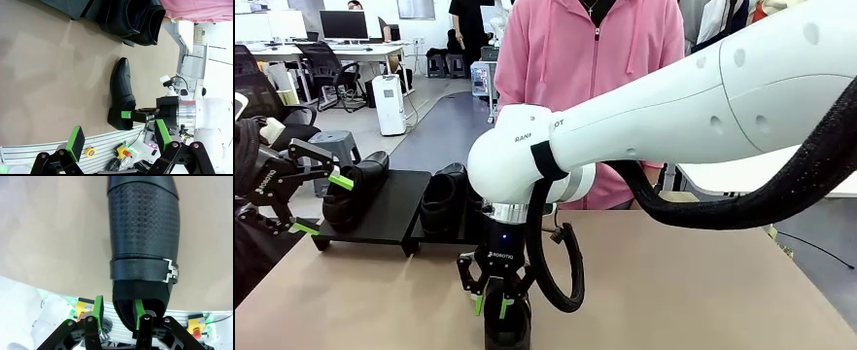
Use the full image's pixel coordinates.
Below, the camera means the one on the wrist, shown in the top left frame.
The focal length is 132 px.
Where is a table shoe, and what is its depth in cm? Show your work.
Position in the image: (121, 92)
Endpoints: (120, 129), (125, 57)
Span in pixels = sqrt((125 - 120)^2 + (129 - 57)^2) = 72 px
True span ≈ 27.1 cm
Distance from the camera = focal length * true span / span in pixels = 132 * 27.1 / 72 = 49.7 cm
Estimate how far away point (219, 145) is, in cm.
25.8
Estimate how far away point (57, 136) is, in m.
0.36
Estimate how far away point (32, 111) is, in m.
0.30
